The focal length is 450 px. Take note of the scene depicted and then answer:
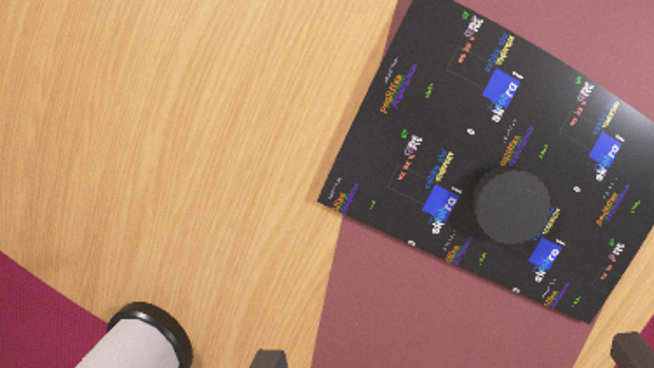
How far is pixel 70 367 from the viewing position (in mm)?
1593

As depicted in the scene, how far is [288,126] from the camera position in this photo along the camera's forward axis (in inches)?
12.89

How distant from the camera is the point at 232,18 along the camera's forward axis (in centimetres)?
31.4

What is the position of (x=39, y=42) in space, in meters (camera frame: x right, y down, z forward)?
(-0.269, -0.132, 0.345)

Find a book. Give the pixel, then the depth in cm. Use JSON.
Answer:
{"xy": [483, 119], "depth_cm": 29.3}

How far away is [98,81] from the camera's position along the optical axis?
13.54 inches

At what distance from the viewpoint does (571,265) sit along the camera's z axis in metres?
0.31

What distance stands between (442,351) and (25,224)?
0.43 m

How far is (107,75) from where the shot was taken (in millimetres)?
341

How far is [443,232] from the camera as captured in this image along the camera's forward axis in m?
0.32

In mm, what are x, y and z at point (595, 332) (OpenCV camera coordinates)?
(234, 130, 327)

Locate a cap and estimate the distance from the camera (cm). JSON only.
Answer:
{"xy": [510, 204], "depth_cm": 28.4}

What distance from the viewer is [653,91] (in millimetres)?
272
